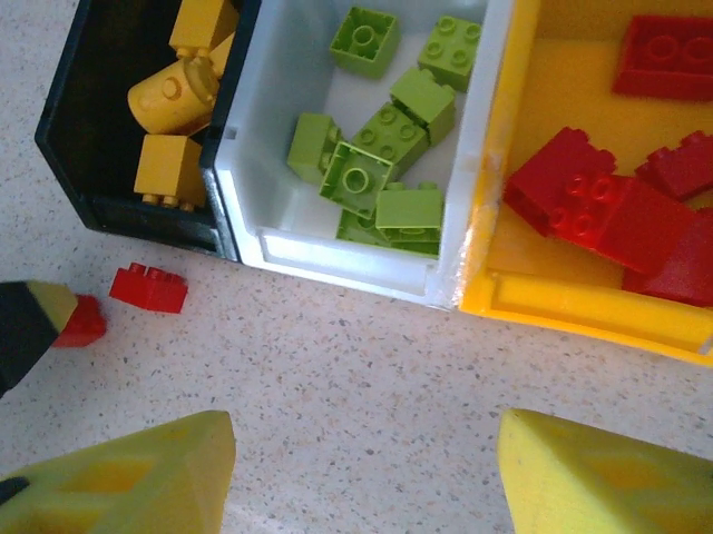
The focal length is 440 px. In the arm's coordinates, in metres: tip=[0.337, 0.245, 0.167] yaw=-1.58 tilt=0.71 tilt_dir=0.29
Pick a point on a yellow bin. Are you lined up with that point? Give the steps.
Yellow bin: at (579, 306)
Going straight down, the gripper lands at: (433, 392)
Gap right in the picture ≈ 0.070 m
Gap up in the picture ≈ 0.040 m
Picture right, in the arm's axes = (cos(yaw), sin(yaw)) = (cos(-1.58), sin(-1.58)) = (-0.009, -1.000)
Picture up, in the arm's axes = (-sin(yaw), cos(yaw)) = (1.000, -0.009)
Move = gap right × picture right + gap up × picture up = 0.070 × (-0.009, -1.000) + 0.040 × (1.000, -0.009) = (0.039, -0.070) m
New position = tip + move = (0.337, 0.245) + (0.039, -0.070) = (0.376, 0.175) m
Distance to move = √(0.039² + (-0.070)²) = 0.080 m
Lined up (within 0.02 m)? 0.080 ≥ 0.02, so no
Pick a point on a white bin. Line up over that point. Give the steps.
White bin: at (334, 250)
Going straight down, the gripper lands at: (433, 392)
Gap right in the picture ≈ -0.042 m
Gap up in the picture ≈ 0.073 m
Picture right, in the arm's axes = (cos(yaw), sin(yaw)) = (cos(-1.58), sin(-1.58)) = (-0.009, -1.000)
Picture up, in the arm's axes = (-sin(yaw), cos(yaw)) = (1.000, -0.009)
Move = gap right × picture right + gap up × picture up = -0.042 × (-0.009, -1.000) + 0.073 × (1.000, -0.009) = (0.073, 0.041) m
New position = tip + move = (0.337, 0.245) + (0.073, 0.041) = (0.410, 0.286) m
Distance to move = √(0.073² + 0.041²) = 0.084 m
Lined up to begin with (within 0.02 m)? 0.084 ≥ 0.02, so no
